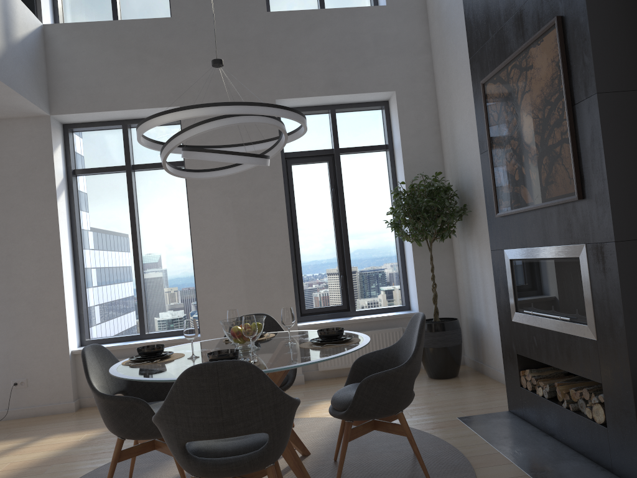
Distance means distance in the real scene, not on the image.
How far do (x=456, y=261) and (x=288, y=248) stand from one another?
1.79 meters

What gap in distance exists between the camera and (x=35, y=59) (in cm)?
536

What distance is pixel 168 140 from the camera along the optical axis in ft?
9.95

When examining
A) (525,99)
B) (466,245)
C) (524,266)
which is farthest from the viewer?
(466,245)

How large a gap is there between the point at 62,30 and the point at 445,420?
5.24 m

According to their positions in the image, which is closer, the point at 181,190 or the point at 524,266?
the point at 524,266

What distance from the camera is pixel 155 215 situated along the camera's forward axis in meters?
6.13

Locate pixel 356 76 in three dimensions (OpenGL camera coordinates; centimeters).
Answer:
(41, 175, -594)

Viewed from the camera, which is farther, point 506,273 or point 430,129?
point 430,129

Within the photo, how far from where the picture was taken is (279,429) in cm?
236

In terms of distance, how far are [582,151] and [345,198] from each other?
3.62 metres

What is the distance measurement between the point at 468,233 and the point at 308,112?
88.5 inches

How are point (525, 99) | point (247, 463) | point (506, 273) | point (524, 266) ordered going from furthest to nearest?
1. point (506, 273)
2. point (524, 266)
3. point (525, 99)
4. point (247, 463)

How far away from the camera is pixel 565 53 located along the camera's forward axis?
2.94m

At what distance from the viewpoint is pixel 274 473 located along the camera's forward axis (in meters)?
2.40

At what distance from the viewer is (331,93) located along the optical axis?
590 centimetres

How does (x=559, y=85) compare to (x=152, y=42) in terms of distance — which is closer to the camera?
(x=559, y=85)

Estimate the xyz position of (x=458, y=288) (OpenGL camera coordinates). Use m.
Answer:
(1.50, -0.53, -5.91)

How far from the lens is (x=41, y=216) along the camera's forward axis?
5.57 meters

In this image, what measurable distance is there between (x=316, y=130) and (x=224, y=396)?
14.9ft

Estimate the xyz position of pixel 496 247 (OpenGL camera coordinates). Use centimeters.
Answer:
(131, -6, -406)

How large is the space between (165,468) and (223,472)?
4.94 ft

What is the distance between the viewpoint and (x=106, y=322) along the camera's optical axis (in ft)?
19.8
